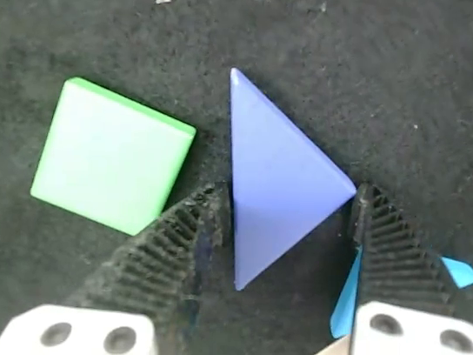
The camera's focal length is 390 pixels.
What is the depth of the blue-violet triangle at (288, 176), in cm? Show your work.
Actual size ≈ 3.3 cm
Endpoints: (232, 178), (346, 175)
Apparent size = √((346 - 232)² + (178 - 175)²) = 114 px
Depth = focal length × actual size / apparent size = 390 × 3.3 / 114 = 11.3 cm
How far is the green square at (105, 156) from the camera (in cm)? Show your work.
Actual size ≈ 3.5 cm
Endpoints: (48, 133), (173, 184)
Apparent size = √((173 - 48)² + (184 - 133)²) = 135 px
Depth = focal length × actual size / apparent size = 390 × 3.5 / 135 = 10.1 cm
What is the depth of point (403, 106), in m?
0.112
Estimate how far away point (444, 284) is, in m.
0.084
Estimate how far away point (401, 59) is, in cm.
10.8
